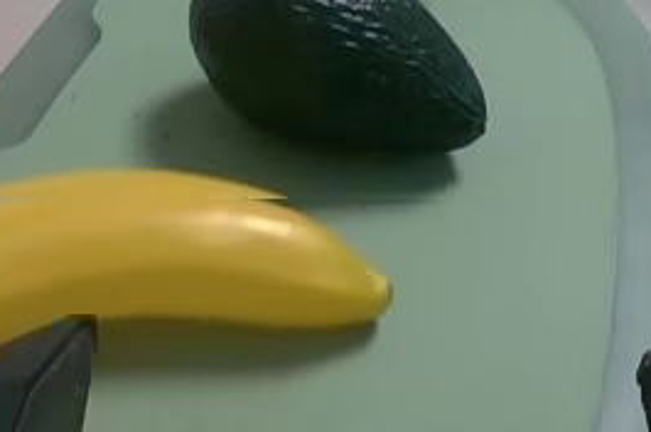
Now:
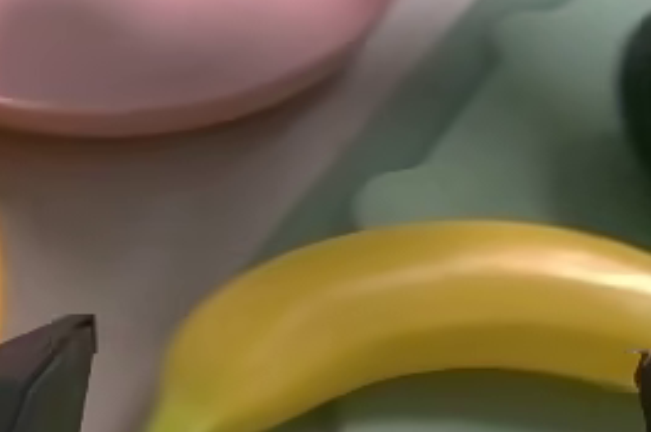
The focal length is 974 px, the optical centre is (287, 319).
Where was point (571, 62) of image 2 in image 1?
[163, 26]
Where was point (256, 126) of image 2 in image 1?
out of view
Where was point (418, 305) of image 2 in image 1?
[2, 266]
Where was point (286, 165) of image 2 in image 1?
out of view
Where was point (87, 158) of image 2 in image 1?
out of view
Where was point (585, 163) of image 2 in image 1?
[186, 119]
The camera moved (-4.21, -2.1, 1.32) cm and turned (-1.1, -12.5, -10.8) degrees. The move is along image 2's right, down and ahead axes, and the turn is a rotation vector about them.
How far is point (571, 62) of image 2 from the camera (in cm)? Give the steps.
Same point in image 1: (163, 26)
Lens distortion: small
With the camera's turn undone = (163, 26) rotated by (1.1, 12.5, 10.8) degrees = (435, 7)
Disparity in x = 435 − 571 = -136 px
Pixels from centre = 435 − 287 = 148 px
Depth = (focal length × move right − pixels from centre × move ahead) ÷ disparity = (974 × (-4.21) − 148 × 1.32) ÷ (-136) = (-4100.54 − 195.36) ÷ (-136) = -4295.9 ÷ (-136) = 31.6 cm
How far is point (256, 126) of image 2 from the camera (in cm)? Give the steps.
Same point in image 1: out of view, so can't triangulate
Estimated depth ≈ 30.0 cm
